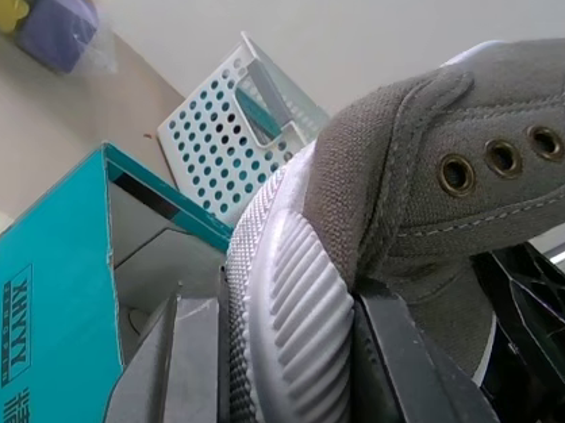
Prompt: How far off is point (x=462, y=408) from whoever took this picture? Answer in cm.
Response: 6.3

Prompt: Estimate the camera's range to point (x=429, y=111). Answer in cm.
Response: 10.0

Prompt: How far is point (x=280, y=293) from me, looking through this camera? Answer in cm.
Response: 7.5

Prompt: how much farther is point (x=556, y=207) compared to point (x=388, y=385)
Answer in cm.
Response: 3.4

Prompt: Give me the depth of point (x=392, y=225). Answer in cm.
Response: 9.2

